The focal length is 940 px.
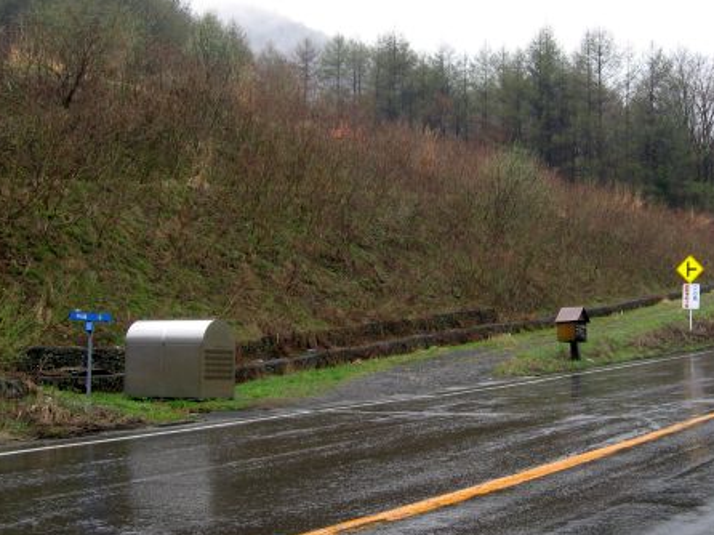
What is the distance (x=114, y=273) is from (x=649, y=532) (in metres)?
15.9

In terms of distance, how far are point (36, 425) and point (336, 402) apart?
208 inches

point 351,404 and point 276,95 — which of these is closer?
point 351,404

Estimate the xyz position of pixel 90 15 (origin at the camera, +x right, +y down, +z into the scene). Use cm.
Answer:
(-743, -704, 2652)

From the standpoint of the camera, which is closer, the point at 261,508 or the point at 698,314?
the point at 261,508

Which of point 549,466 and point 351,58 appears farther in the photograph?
point 351,58

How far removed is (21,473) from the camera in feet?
29.3

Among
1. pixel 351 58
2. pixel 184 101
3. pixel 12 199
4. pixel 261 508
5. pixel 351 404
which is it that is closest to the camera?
pixel 261 508

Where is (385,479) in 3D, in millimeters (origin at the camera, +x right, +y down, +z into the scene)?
(247, 1859, 8209)

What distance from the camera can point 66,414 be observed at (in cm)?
1206

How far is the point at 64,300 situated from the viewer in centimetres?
1837

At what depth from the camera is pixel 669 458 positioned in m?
8.93

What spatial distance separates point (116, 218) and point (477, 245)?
16.0 meters

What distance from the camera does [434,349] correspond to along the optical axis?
81.8ft

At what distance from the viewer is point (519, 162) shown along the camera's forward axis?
39.6m

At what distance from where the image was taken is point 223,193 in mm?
26354

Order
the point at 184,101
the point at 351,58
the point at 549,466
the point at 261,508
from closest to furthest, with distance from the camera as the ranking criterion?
the point at 261,508, the point at 549,466, the point at 184,101, the point at 351,58

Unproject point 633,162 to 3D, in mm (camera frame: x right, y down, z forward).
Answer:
(22231, -8446, 74679)

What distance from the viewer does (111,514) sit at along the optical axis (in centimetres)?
703

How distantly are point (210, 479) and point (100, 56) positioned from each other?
60.4 feet

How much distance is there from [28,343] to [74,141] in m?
8.92

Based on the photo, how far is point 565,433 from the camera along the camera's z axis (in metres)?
10.8

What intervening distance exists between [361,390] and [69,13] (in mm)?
15788
